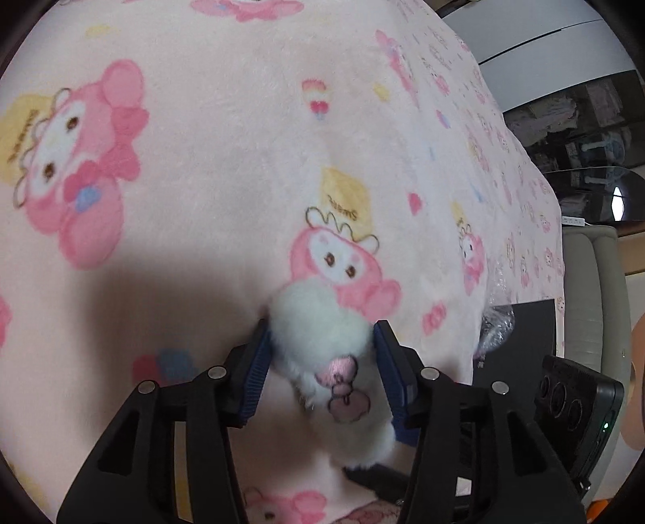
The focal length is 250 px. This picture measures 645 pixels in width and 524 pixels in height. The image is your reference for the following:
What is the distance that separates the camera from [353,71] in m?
0.13

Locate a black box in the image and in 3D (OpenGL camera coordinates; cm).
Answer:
(520, 335), at (24.6, -8.4, -22.0)

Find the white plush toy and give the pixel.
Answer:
(323, 347)

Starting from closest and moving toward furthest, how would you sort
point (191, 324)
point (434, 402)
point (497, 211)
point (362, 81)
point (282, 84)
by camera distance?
point (434, 402), point (191, 324), point (282, 84), point (362, 81), point (497, 211)

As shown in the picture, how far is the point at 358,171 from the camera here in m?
0.14

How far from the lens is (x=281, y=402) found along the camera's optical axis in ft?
0.34

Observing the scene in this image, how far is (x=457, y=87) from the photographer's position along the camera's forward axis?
343mm

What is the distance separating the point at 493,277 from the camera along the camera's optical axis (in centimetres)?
27.9

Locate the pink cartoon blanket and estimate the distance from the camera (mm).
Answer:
[202,161], 86 mm

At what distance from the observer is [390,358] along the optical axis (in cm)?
8.7

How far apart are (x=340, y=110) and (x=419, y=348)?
6.66 inches

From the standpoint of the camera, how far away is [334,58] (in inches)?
4.71

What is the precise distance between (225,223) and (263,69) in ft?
0.28

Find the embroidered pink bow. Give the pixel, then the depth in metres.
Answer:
(343, 387), 0.099 metres

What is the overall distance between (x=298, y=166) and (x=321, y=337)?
0.08m

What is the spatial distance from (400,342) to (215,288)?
0.399ft

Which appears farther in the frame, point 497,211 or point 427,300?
point 497,211

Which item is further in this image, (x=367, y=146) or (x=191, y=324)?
(x=367, y=146)

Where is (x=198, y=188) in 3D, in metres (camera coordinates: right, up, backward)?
(-0.048, 0.031, -0.086)

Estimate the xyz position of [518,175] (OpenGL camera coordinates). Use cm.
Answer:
(62.2, 28.2, -54.8)

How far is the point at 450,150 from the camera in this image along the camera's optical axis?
9.30 inches
